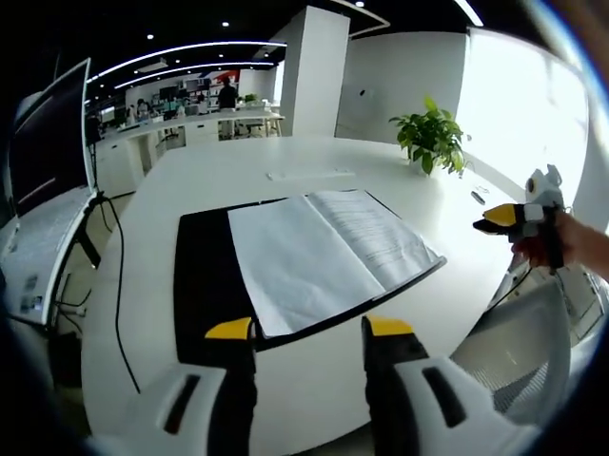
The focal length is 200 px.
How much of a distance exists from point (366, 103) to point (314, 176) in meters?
3.126

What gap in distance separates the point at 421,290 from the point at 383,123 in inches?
123.75

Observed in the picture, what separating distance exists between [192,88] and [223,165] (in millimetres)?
4765

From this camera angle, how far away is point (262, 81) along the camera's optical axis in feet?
17.775

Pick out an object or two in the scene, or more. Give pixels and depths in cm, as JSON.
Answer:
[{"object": "potted plant", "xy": [432, 137], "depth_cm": 68.5}, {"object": "folder", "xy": [205, 275], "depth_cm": 27.3}]

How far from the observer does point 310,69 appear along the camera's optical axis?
2.190 meters

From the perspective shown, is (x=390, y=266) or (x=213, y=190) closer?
(x=390, y=266)

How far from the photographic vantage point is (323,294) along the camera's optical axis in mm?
266

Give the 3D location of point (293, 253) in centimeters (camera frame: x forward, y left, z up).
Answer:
(32.9, 2.2, -4.1)

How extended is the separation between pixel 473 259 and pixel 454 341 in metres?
0.260

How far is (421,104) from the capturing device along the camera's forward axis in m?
2.024

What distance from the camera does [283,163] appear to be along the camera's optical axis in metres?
0.685

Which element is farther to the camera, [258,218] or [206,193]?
[206,193]

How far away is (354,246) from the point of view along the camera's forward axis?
13.68 inches

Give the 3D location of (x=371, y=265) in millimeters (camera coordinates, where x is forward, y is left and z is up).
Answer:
(314, -106, -61)

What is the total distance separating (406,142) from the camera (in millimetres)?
813

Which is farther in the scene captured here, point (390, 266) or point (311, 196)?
point (311, 196)

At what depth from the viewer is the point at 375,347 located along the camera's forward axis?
0.076 meters
